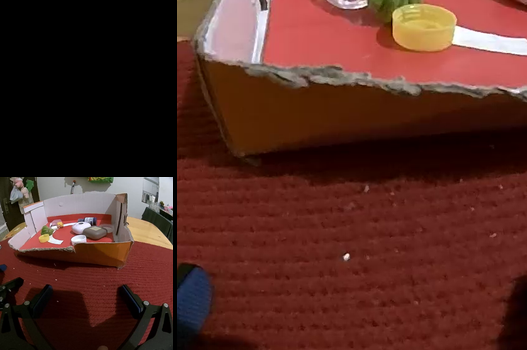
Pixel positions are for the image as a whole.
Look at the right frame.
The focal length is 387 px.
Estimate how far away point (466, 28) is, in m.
0.19
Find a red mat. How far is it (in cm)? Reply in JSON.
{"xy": [307, 212], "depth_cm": 12.6}
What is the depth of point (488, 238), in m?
0.12
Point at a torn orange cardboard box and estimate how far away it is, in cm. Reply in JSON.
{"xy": [433, 114], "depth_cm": 11.6}
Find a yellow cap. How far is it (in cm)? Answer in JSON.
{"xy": [423, 27], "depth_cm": 17.4}
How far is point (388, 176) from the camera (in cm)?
13.6
